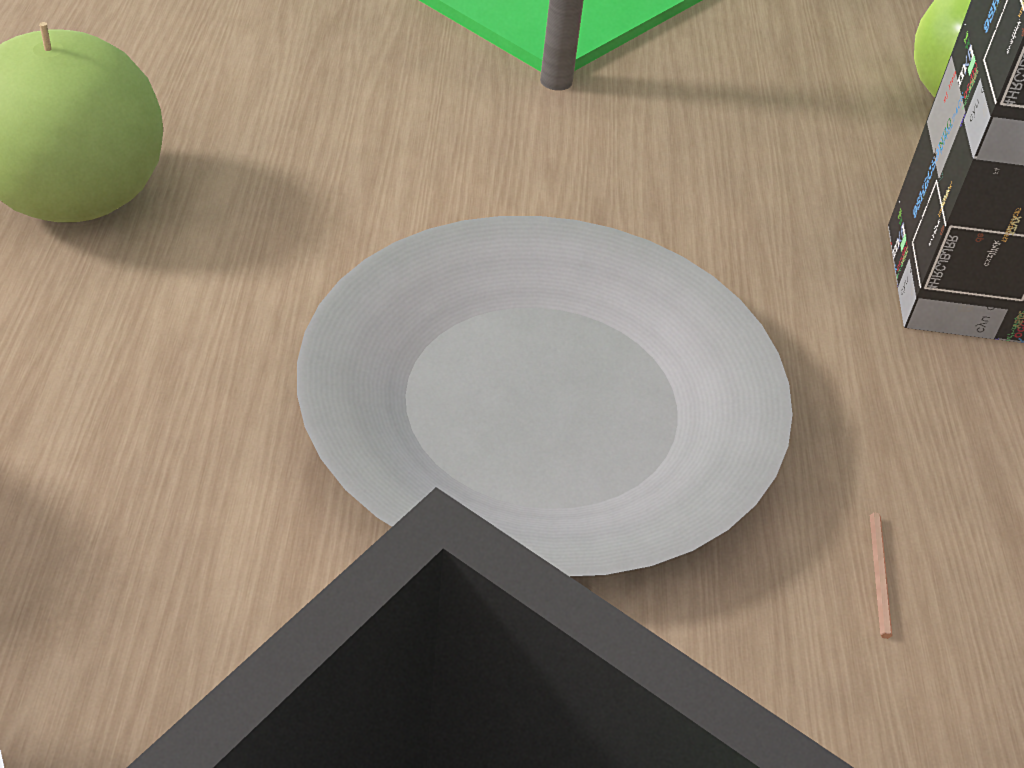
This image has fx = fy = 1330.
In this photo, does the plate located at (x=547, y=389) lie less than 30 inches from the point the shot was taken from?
Yes.

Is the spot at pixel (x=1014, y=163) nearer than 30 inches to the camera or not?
Yes.

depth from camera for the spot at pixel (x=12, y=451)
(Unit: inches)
16.9 inches.

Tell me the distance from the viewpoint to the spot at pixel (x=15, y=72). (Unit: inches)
18.3 inches.

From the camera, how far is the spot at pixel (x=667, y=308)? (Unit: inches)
19.2 inches.

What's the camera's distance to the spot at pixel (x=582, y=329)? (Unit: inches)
19.2 inches.

